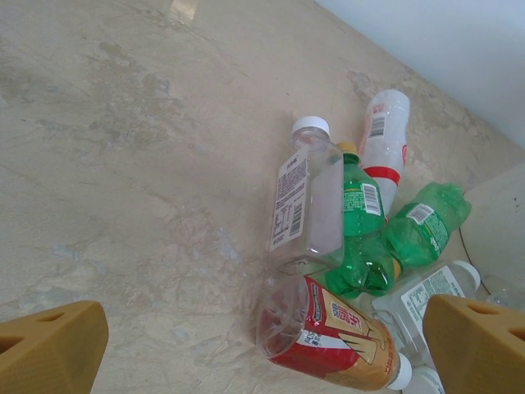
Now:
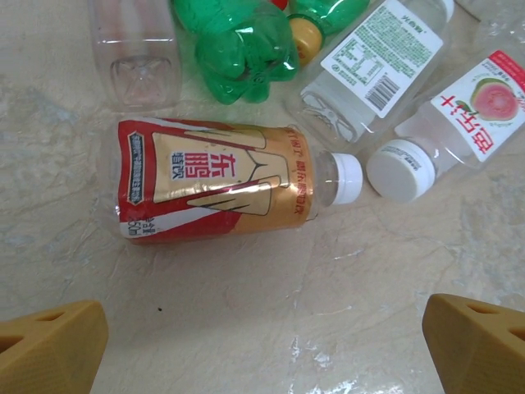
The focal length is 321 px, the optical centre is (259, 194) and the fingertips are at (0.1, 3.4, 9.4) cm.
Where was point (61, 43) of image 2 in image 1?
[247, 205]
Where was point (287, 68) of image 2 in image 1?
[382, 292]
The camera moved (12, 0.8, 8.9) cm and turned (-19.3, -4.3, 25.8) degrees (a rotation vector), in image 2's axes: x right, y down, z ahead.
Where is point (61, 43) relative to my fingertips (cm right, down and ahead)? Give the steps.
Match in image 1: (247, 205)
Lens distortion: small
Without the rotation = (247, 205) rotated by (19.3, 4.3, -25.8) degrees = (252, 96)
Shift in x = 252 - 61 = 191 px
Pixels from centre = 252 - 259 = -7 px
Depth = (focal length · move right - pixels from centre · move ahead) / shift = (321 · 12 - (-7) · 8.9) / 191 = (3852 - (-62.3)) / 191 = 3914.3 / 191 = 20.5 cm
Right of the camera ≈ -12.8 cm
Down from the camera ≈ -9.8 cm
From the fingertips = (right, down, depth) - fingertips = (-12.8, -9.8, 20.5) - (0.1, 3.4, 9.4) = (-12.9, -13.2, 11.1) cm
Between the fingers? no
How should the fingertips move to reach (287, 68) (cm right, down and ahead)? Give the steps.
Match in image 1: (382, 292)
Lens distortion: small
Without the rotation = (382, 292) rotated by (19.3, 4.3, -25.8) degrees = (415, 117)
Shift in x = 415 - 287 = 128 px
Pixels from centre = 415 - 259 = 156 px
Depth = (focal length · move right - pixels from centre · move ahead) / shift = (321 · 12 - 156 · 8.9) / 128 = (3852 - 1388.4) / 128 = 2463.6 / 128 = 19.2 cm
Right of the camera = (x - centre x) · depth / focal length = (287 - 259) · 19.2 / 321 = 1.7 cm
Down from the camera = (y - centre y) · depth / focal length = (68 - 194) · 19.2 / 321 = -7.5 cm
From the fingertips = (right, down, depth) - fingertips = (1.7, -7.5, 19.2) - (0.1, 3.4, 9.4) = (1.6, -10.9, 9.8) cm
Between the fingers? no
